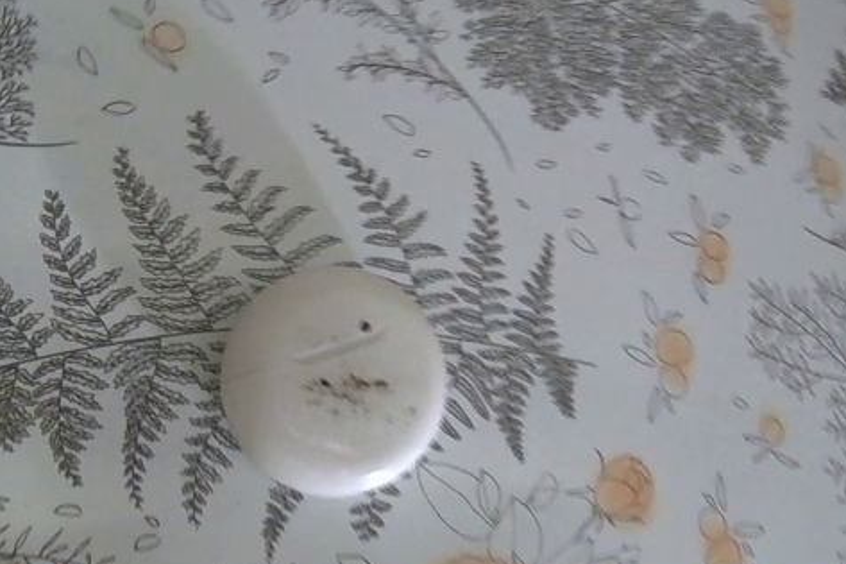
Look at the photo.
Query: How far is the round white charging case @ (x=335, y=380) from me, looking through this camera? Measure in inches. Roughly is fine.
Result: 6 inches.
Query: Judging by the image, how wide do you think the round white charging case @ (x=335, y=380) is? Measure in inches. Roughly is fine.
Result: 2 inches.
